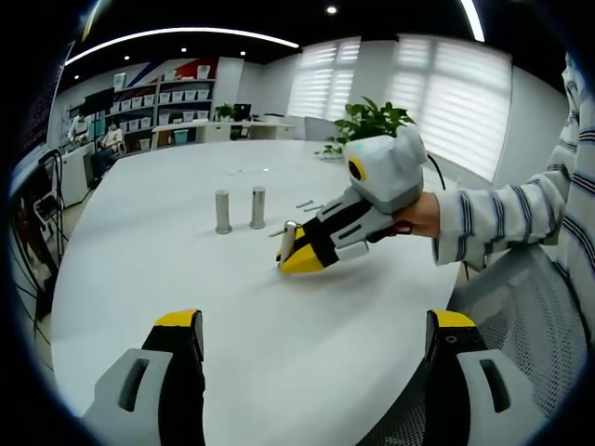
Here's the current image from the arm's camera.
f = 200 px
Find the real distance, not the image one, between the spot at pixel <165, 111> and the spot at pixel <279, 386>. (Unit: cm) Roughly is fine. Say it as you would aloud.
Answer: Five hundred thirty-one centimetres.
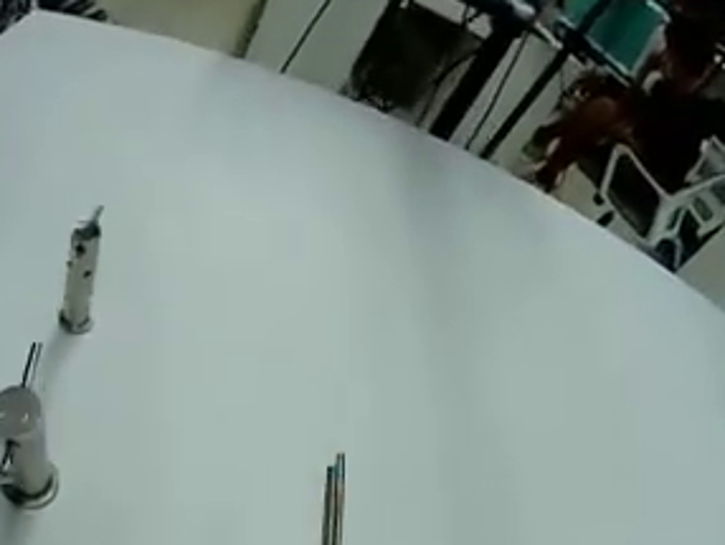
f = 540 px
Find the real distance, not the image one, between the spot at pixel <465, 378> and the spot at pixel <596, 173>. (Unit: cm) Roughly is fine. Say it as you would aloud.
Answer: Two hundred centimetres.
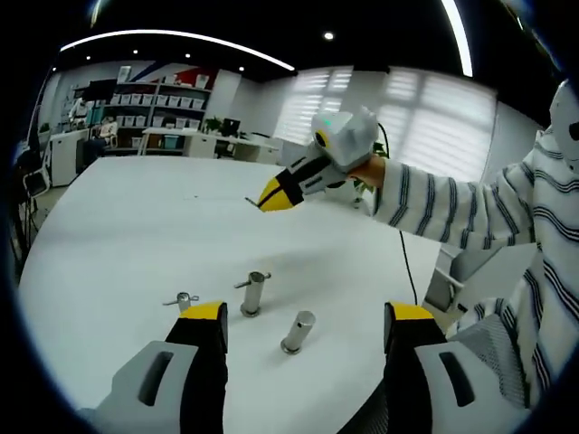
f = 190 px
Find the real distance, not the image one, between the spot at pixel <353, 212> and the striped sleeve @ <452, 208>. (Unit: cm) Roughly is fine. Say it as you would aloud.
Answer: Sixty centimetres.
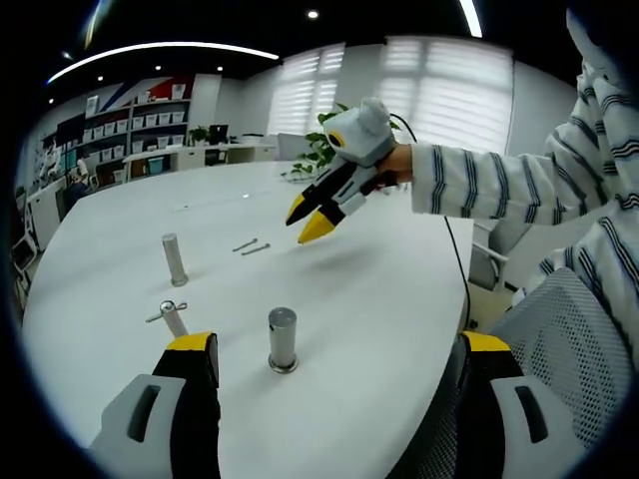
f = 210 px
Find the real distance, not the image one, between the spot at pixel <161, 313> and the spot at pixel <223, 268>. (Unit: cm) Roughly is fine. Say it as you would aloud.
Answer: Sixteen centimetres.
